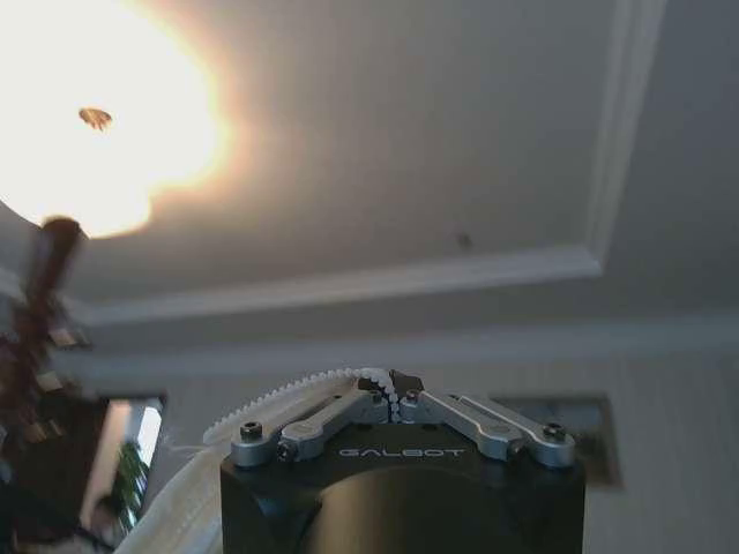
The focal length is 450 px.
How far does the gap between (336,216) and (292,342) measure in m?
1.908

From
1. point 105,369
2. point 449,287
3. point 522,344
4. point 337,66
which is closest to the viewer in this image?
point 337,66

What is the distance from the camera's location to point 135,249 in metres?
2.837

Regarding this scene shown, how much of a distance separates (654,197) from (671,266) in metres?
0.763

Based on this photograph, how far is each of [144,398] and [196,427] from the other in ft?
2.554

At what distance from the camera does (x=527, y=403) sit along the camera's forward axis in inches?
130.54

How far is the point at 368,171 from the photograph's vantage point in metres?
2.055

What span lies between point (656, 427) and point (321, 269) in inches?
97.10

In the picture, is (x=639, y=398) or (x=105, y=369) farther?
(x=105, y=369)

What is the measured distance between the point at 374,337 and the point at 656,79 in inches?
109.65

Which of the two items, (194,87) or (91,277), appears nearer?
(194,87)

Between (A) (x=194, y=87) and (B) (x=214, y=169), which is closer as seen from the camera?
(A) (x=194, y=87)

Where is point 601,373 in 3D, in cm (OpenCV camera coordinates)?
(170.1, 66.8, 323.2)

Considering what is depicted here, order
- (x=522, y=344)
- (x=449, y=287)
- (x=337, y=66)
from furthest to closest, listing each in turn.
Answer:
(x=522, y=344), (x=449, y=287), (x=337, y=66)

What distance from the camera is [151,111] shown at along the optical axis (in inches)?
69.08

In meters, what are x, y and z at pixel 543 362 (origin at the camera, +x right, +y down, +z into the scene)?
(1.348, 0.622, 3.398)

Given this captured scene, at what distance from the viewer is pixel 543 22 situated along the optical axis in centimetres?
137.0

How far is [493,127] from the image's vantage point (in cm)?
177.9

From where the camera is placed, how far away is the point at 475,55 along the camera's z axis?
4.879ft

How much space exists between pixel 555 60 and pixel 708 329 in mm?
2625

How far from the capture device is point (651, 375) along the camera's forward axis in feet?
10.229

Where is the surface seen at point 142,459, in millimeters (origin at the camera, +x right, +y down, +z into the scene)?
(-2134, 1728, 4316)

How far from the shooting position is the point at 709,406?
293.6 centimetres
